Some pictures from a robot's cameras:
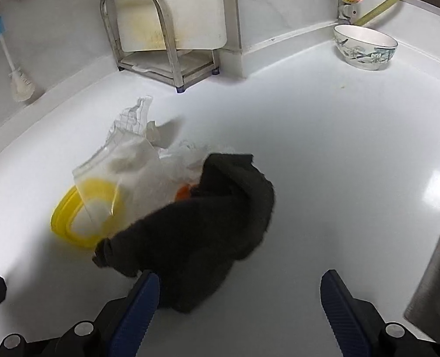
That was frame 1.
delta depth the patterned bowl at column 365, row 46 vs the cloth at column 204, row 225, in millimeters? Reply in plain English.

About 190 mm.

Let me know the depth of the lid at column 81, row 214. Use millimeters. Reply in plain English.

About 248 mm from the camera.

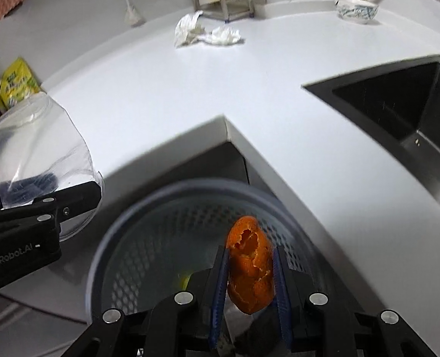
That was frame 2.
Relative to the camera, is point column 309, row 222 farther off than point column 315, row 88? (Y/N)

N

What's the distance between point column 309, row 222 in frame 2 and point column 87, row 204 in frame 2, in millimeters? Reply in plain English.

About 150 mm, straight-line.

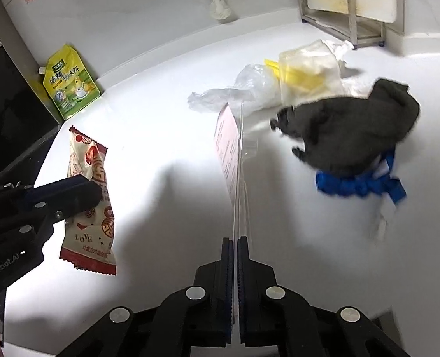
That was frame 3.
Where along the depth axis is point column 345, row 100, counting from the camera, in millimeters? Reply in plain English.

It's about 172 mm away.

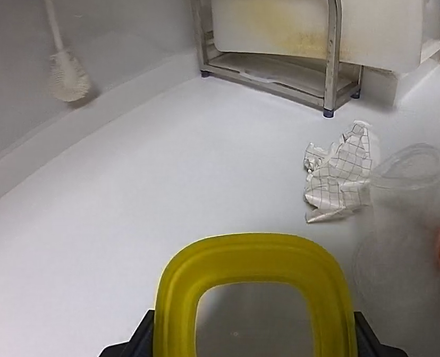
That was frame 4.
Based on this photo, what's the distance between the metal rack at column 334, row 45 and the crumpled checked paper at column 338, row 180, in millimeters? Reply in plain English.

Looks like 160 mm.

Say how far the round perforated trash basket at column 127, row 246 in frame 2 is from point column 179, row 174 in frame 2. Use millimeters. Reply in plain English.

Roughly 112 mm in a straight line.

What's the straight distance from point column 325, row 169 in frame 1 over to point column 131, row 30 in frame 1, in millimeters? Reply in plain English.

They're about 379 mm apart.

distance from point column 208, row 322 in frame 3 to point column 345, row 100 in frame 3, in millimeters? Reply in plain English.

roughly 187 mm

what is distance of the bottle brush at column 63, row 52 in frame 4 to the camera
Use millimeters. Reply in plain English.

Estimated at 317 mm.

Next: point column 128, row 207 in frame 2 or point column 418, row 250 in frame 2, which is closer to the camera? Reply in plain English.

Going with point column 418, row 250 in frame 2.

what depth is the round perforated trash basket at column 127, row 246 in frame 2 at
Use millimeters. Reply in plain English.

269 mm or so.

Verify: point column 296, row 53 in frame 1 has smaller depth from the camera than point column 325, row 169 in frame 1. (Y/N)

N

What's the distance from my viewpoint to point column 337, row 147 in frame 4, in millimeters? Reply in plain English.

Depth: 220 mm.

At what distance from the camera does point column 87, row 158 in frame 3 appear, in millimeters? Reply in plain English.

Around 174 mm.

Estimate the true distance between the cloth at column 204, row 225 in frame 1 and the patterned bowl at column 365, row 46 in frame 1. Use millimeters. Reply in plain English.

Approximately 387 mm.

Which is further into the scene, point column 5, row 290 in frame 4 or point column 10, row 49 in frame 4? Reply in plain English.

Probably point column 10, row 49 in frame 4.

